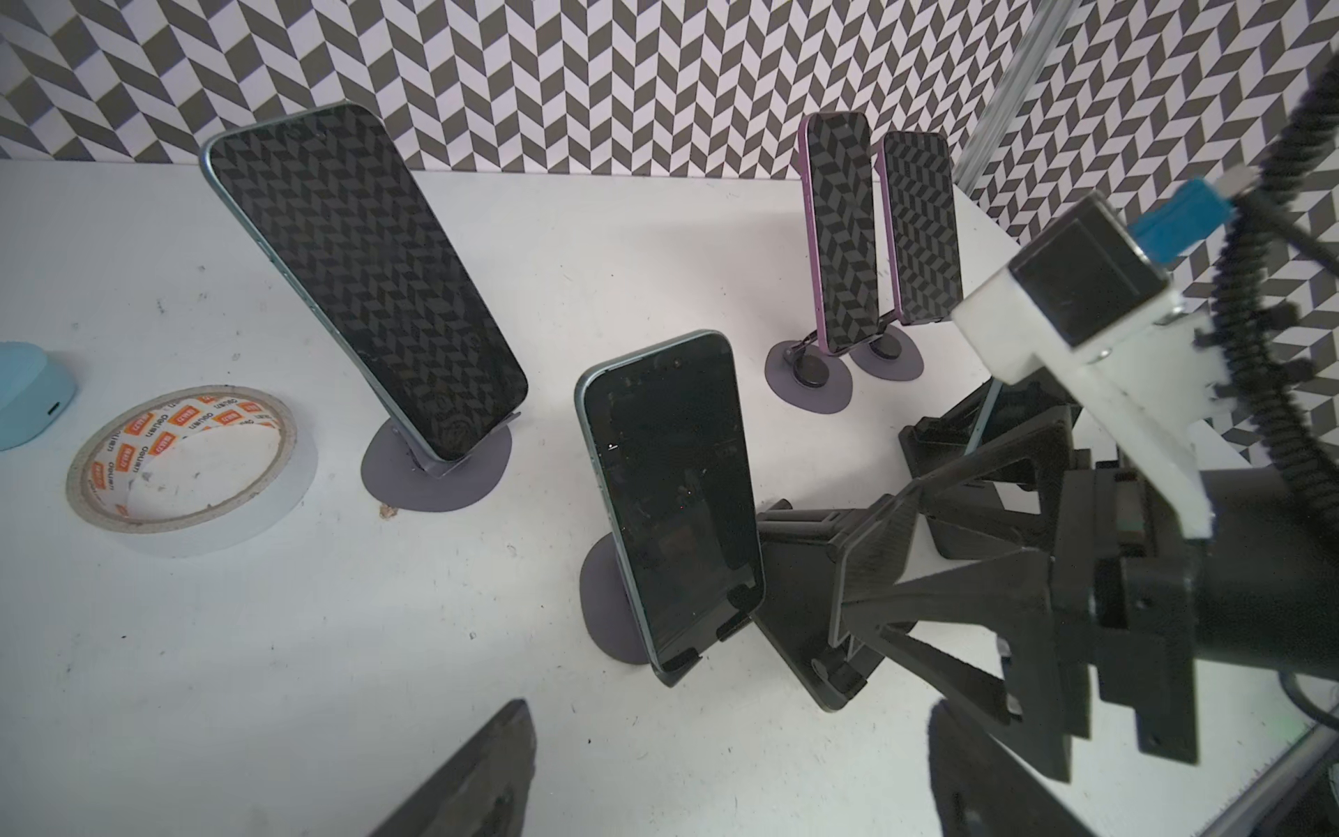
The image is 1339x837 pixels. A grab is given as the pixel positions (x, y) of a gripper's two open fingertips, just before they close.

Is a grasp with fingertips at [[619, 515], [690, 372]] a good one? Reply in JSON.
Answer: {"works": false, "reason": "slips"}

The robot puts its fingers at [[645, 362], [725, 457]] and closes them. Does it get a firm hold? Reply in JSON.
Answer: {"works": true}

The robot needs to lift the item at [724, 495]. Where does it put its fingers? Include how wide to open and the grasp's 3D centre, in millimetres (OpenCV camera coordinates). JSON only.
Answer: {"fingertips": [[554, 414], [746, 395]], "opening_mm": 88, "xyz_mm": [-27, -22, 208]}

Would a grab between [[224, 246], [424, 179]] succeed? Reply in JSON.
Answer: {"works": true}

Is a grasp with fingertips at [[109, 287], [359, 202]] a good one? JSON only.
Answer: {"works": false, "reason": "finger_hits_object"}

